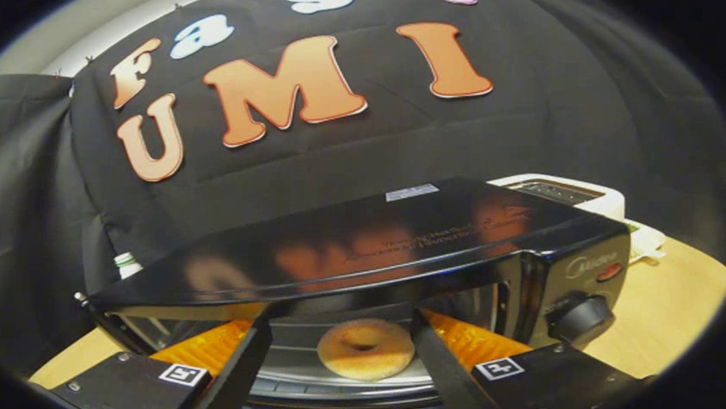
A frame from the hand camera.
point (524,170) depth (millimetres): 637
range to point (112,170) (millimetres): 670
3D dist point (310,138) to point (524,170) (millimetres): 555
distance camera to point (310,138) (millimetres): 638
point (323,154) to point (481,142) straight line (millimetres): 391
